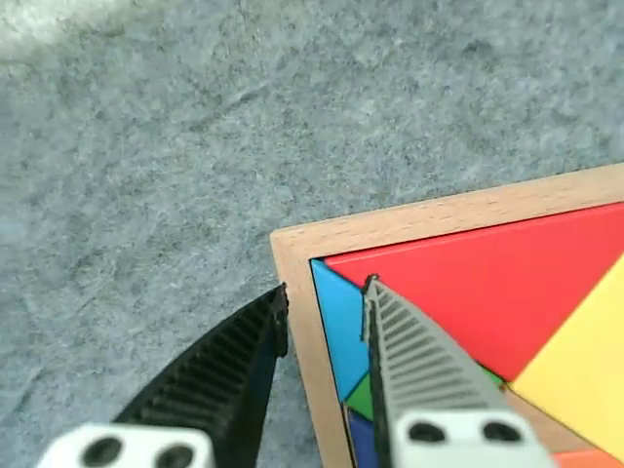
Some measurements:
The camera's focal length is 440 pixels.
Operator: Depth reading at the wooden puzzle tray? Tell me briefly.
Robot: 12.7 cm from the camera.
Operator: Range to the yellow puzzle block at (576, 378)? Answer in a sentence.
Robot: I'd say 13.2 cm.
